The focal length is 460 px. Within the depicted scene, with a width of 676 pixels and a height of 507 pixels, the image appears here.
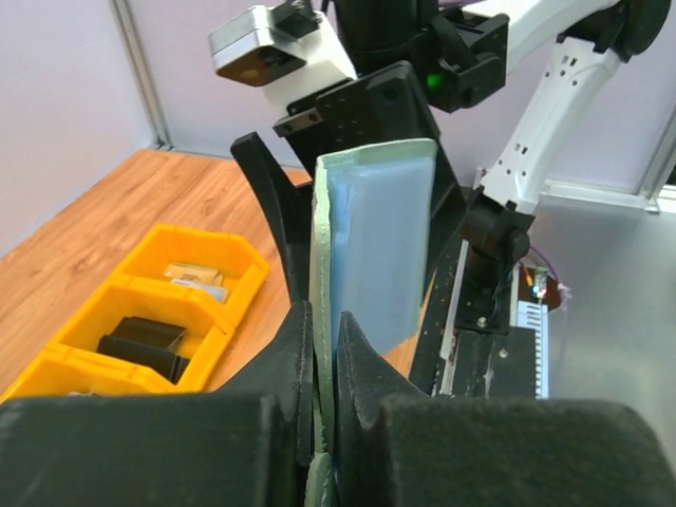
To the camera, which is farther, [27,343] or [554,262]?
[554,262]

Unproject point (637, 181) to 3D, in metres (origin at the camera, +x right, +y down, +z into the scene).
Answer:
(0.533, -0.129, 0.814)

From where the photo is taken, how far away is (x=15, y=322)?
64.8 centimetres

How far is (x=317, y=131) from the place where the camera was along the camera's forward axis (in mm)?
292

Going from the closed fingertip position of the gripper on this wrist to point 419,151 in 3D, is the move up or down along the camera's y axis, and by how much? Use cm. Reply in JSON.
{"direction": "up", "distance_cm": 6.1}

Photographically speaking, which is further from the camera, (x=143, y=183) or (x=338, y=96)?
(x=143, y=183)

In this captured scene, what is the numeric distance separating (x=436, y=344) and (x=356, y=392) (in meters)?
0.541

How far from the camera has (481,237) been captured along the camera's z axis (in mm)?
577

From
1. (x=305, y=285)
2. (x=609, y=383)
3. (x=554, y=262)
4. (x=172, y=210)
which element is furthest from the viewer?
(x=172, y=210)

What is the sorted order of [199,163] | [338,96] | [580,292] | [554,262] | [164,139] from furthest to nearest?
[164,139] → [199,163] → [554,262] → [580,292] → [338,96]

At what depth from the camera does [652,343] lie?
0.582 metres

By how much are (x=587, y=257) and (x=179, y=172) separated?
77.5 cm

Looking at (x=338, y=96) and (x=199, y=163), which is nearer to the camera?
(x=338, y=96)

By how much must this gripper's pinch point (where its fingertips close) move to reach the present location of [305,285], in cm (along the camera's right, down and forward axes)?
(-1.8, 0.0, 14.2)

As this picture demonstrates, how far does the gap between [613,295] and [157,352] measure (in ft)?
2.033

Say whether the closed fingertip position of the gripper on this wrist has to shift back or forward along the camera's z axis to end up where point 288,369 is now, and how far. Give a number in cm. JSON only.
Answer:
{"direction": "back", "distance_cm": 5.7}

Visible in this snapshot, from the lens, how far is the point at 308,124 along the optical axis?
0.284 metres

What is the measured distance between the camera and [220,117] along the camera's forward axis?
3.312 ft

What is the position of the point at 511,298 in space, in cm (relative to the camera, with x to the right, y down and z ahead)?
(24.6, 6.4, 64.8)

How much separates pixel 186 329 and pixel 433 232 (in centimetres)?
43.1

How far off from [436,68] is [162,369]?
1.445 feet

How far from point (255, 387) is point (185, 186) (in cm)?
88.1

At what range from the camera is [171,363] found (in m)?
0.538

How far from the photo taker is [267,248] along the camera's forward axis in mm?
751

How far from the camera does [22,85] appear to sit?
29.33 inches

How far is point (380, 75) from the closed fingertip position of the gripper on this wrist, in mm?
151

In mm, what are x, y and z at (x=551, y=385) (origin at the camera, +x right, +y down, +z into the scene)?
(255, 157, 543)
